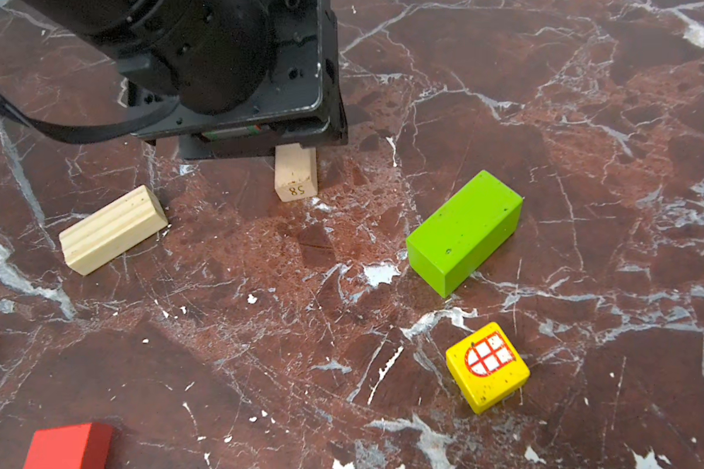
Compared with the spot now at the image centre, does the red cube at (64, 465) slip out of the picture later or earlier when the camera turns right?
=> Earlier.
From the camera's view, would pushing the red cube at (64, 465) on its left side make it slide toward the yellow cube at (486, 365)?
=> Yes.
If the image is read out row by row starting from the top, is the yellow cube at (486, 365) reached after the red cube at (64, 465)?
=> No.
